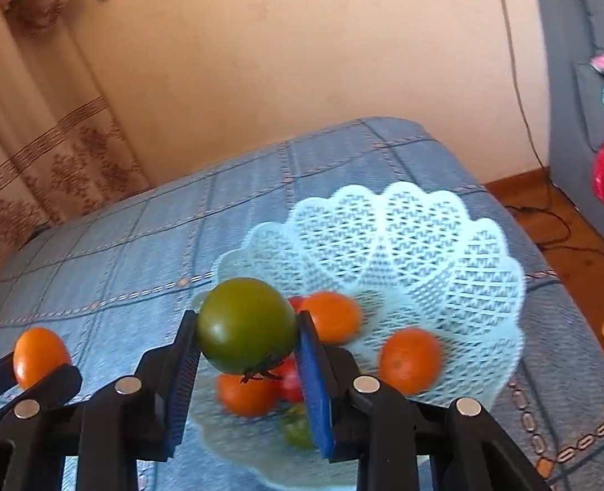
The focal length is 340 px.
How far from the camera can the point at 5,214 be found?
0.581m

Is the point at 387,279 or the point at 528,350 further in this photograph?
the point at 387,279

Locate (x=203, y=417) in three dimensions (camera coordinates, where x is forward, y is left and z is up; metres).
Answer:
(0.171, 0.053, -0.098)

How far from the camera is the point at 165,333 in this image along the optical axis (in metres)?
0.294

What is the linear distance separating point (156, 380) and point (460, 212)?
0.204 metres

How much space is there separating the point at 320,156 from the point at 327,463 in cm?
38.6

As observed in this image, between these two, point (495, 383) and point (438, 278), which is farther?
point (438, 278)

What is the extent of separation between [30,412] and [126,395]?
2.5 centimetres

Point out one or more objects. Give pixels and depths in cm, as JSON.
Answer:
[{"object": "green fruit", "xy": [246, 325], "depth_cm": 10.4}]

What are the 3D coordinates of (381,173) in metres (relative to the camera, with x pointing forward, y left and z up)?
(0.373, -0.092, 0.079)

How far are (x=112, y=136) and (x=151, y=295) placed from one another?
38.67 inches

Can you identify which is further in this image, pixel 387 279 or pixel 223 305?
pixel 387 279

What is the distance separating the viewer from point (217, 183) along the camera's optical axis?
0.508 m

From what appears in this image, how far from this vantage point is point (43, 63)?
0.787 meters

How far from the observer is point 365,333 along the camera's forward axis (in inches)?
9.08

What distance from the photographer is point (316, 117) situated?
44.95 inches

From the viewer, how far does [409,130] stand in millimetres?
441

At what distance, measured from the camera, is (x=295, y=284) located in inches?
10.91
